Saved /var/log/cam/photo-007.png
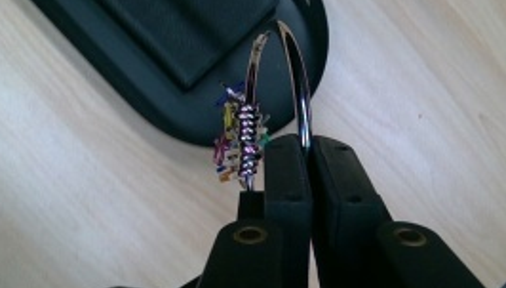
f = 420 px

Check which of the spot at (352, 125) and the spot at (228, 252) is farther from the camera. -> The spot at (352, 125).
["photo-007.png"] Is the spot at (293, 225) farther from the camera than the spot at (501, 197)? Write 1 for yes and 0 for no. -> 0
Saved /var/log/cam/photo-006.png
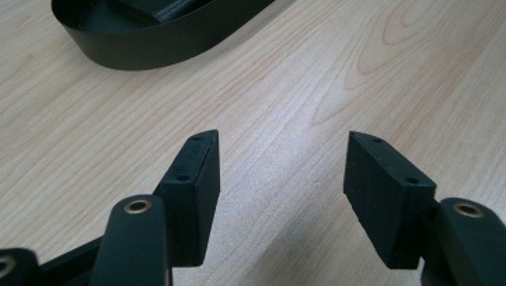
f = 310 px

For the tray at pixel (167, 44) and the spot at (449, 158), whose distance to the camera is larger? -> The tray at pixel (167, 44).
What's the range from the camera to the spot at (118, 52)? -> Approx. 7.8 inches.
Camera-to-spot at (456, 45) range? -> Approx. 7.0 inches.
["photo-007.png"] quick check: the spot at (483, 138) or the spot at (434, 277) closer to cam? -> The spot at (434, 277).
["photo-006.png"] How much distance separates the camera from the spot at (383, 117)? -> Approx. 6.2 inches.
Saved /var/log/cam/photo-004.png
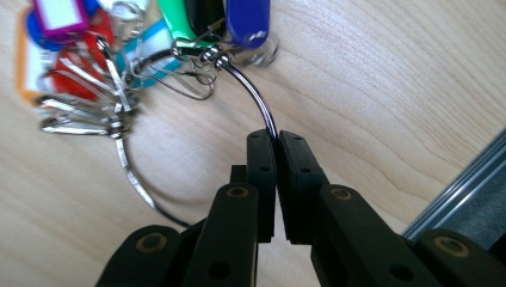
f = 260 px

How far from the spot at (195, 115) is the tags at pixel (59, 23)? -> Approx. 2.8 inches.
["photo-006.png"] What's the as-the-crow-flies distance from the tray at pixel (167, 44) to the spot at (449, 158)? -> Approx. 6.7 inches.
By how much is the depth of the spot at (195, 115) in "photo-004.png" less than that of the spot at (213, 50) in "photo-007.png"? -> 6.6 inches.
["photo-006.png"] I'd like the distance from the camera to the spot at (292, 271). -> Approx. 4.9 inches.
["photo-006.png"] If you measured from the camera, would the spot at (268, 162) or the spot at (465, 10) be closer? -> The spot at (268, 162).
